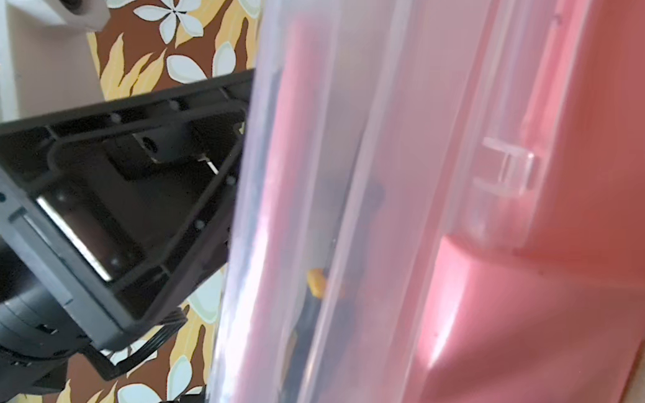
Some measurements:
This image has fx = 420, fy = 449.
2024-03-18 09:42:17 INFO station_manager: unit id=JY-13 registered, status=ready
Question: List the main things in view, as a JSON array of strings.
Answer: ["clear plastic lid", "pink plastic container", "black plastic device", "black cable", "brown floral cloth"]

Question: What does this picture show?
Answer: A close-up of a pink plastic container with a clear lid, next to a black plastic device on a brown surface with a floral pattern.

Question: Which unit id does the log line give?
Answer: The unit id in the log line is JY-13.

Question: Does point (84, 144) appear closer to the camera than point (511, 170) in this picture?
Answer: no

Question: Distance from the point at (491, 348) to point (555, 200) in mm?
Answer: around 35 millimeters

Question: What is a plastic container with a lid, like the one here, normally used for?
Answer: It is normally used for storing and carrying small items.

